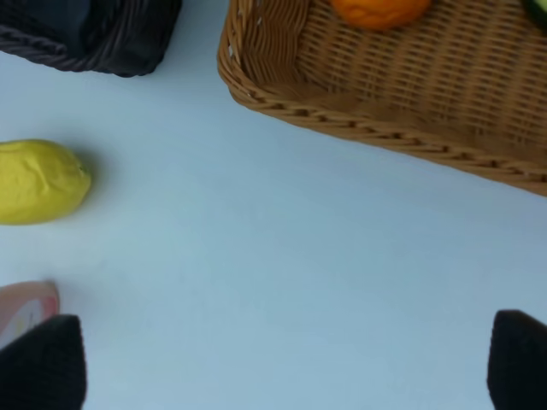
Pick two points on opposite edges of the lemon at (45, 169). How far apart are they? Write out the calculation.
Physical size ≈ 5.6 cm
Endpoints: (45, 141), (45, 221)
Size in pixels = 221 − 141 = 80 px
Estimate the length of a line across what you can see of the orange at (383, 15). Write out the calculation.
Physical size ≈ 4.7 cm
Endpoints: (340, 15), (420, 15)
Size in pixels = 420 − 340 = 80 px
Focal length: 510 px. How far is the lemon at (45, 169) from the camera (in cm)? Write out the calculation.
Distance from the camera = focal length × physical size ÷ size in pixels = 510 × 5.6 ÷ 80 = 35.7 cm
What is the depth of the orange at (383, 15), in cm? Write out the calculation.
Distance from the camera = focal length × physical size ÷ size in pixels = 510 × 4.7 ÷ 80 = 30.0 cm
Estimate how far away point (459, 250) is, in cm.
32.8
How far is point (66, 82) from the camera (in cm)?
39.4
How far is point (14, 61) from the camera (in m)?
0.41
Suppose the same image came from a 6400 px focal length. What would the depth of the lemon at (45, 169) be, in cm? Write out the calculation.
Distance from the camera = focal length × physical size ÷ size in pixels = 6400 × 5.6 ÷ 80 = 448.0 cm
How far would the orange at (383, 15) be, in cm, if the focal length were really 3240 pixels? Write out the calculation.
Distance from the camera = focal length × physical size ÷ size in pixels = 3240 × 4.7 ÷ 80 = 190.3 cm
